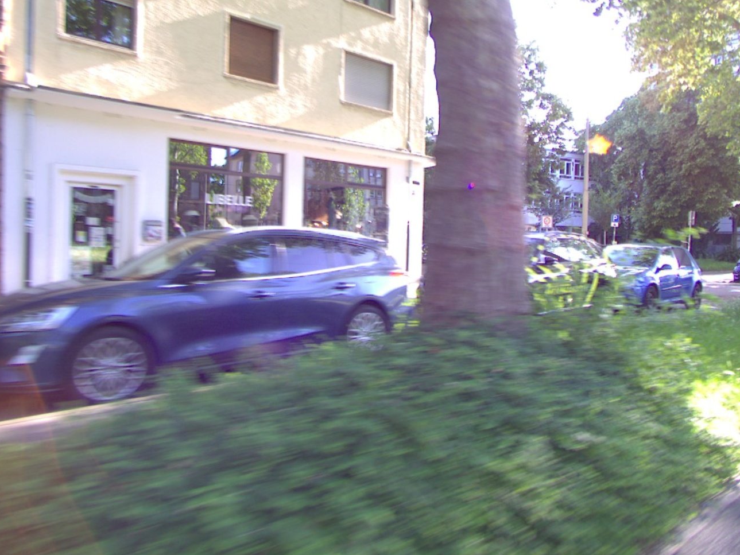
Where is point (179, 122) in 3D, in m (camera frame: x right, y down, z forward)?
(-4.49, -3.51, 13.12)

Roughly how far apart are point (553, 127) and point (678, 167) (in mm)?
12021

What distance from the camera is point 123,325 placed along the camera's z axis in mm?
4574

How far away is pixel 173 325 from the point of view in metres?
4.81

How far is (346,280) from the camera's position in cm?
607

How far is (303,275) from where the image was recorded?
18.9 ft

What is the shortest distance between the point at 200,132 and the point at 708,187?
122 feet

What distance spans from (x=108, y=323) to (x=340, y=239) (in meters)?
2.60

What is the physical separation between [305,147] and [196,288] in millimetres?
11140

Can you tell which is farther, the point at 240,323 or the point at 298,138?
the point at 298,138

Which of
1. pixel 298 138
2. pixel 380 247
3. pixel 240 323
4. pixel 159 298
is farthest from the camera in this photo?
pixel 298 138

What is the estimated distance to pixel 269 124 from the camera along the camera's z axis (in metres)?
14.7

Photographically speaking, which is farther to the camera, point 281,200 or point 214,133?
point 281,200

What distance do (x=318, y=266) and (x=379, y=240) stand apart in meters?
0.98

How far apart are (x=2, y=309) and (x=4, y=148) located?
8182mm

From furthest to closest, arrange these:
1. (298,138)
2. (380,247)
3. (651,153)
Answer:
(651,153), (298,138), (380,247)

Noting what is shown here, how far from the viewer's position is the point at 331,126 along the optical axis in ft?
52.7

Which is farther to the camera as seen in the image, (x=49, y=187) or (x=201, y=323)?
(x=49, y=187)

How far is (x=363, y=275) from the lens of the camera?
623 centimetres

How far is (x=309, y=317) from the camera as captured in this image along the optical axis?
5777 millimetres

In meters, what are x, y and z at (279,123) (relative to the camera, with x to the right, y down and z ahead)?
(-2.42, -3.94, 14.92)

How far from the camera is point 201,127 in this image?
44.2 feet

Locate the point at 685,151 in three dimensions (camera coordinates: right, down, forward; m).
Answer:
(21.68, -8.34, 39.43)
